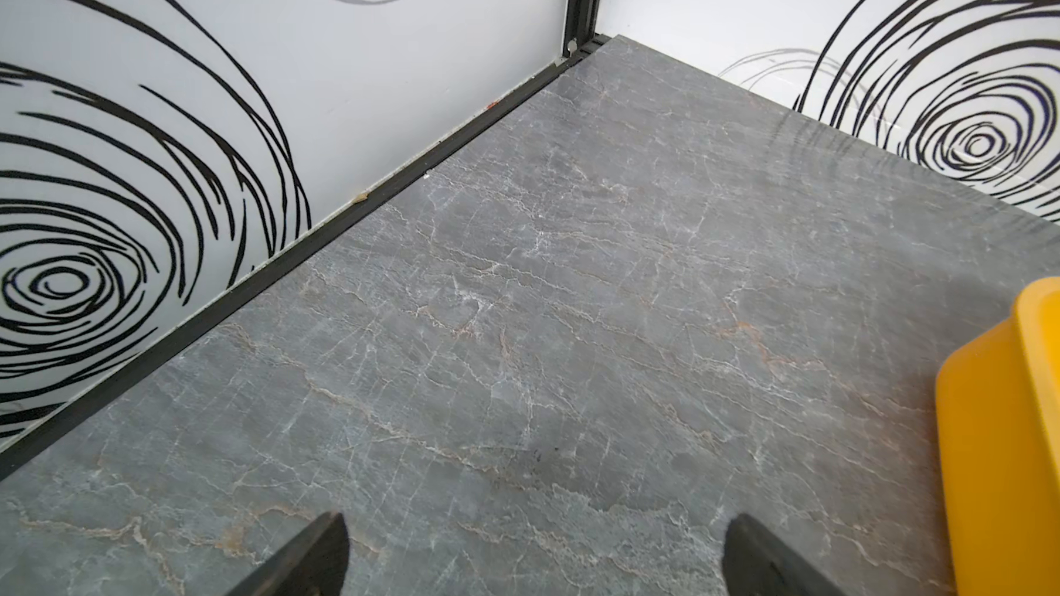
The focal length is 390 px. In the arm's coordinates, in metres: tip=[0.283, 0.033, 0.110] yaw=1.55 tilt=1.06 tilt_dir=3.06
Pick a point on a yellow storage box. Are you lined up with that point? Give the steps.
Yellow storage box: at (995, 435)
Going straight down, the gripper lands at: (512, 555)
Gap right in the picture ≈ 0.232 m
Gap up in the picture ≈ 0.045 m
Picture right, in the arm's axes = (cos(yaw), sin(yaw)) = (cos(1.55), sin(1.55)) = (0.021, 1.000)
Picture up, in the arm's axes = (-sin(yaw), cos(yaw)) = (-1.000, 0.021)
Move = gap right * picture right + gap up * picture up = 0.232 * (0.021, 1.000) + 0.045 * (-1.000, 0.021) = (-0.040, 0.233) m
Target = tip + move = (0.283, 0.033) + (-0.040, 0.233) = (0.243, 0.266) m
Distance to move = sqrt((-0.040)^2 + 0.233^2) = 0.236 m
Lined up (within 0.02 m)? 0.236 >= 0.02, so no
